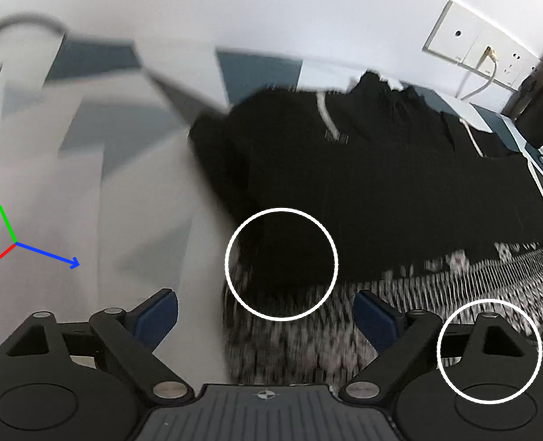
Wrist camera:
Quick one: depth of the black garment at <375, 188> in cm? 24.9
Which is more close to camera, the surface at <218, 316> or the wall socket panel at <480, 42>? surface at <218, 316>
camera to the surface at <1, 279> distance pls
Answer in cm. 15.7
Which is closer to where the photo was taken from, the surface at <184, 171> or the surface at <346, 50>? surface at <184, 171>
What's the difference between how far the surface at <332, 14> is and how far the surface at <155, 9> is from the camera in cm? 5.2
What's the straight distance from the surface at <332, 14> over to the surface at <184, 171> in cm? 28.8
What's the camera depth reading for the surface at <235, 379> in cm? 15.9
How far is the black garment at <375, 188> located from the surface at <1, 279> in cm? 27.7
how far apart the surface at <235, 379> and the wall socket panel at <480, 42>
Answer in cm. 57.6
